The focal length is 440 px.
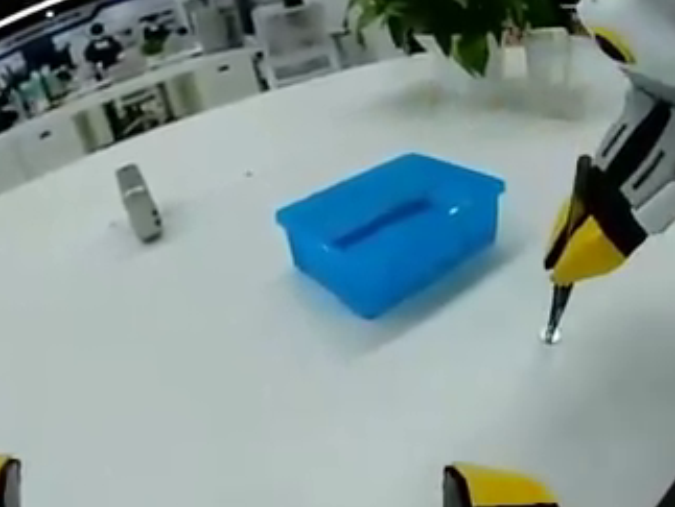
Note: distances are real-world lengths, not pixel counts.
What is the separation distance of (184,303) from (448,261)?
226 millimetres

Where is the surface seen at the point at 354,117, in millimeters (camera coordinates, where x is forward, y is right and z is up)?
(764, 36, 240)

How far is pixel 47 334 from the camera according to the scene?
350 millimetres

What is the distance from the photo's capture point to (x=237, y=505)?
20.4 cm

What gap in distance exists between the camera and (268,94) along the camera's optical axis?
42.79 inches

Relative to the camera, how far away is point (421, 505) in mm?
195

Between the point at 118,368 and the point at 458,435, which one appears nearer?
the point at 458,435

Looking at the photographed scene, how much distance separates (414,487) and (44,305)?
1.337 ft

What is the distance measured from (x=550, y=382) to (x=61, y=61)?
5.310 m

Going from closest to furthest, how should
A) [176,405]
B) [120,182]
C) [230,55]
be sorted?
[176,405], [120,182], [230,55]

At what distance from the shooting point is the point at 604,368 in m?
0.242

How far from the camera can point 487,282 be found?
33.5cm

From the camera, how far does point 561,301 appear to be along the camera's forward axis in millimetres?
256

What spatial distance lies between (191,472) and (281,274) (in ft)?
0.651

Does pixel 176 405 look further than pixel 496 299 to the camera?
No

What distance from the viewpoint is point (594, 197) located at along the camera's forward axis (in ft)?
0.718

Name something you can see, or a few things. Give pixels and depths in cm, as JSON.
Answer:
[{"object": "blue container", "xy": [421, 266], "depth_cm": 32.6}]

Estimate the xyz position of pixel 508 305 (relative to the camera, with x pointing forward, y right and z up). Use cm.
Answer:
(30.9, 12.8, -3.8)
